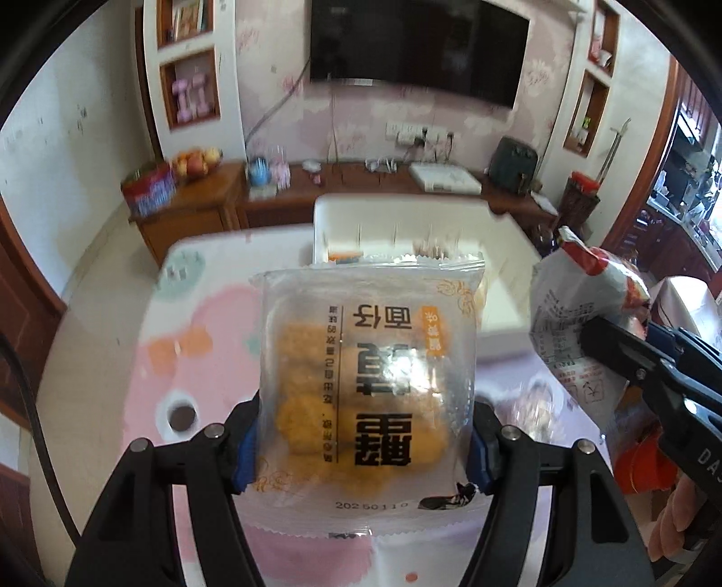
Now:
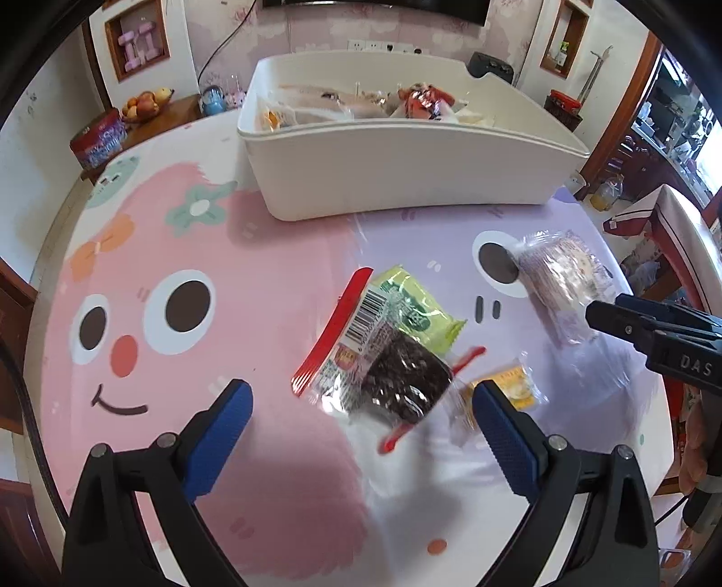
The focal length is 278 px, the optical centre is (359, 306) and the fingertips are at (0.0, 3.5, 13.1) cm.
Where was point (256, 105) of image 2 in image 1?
[317, 273]
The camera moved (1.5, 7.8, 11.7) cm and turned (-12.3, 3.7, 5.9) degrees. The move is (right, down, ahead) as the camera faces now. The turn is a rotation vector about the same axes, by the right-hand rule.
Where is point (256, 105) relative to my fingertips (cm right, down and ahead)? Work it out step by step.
Match in image 1: (317, 273)
Lens distortion: too large to triangulate
Depth ≈ 17.9 cm
Right of the camera ≈ -8.7 cm
Down from the camera ≈ -17.0 cm
From the fingertips = (right, down, depth) - fingertips = (-8.7, -17.0, 17.9) - (0.0, 3.5, 13.1) = (-8.7, -20.5, 4.8) cm
Between the fingers? no
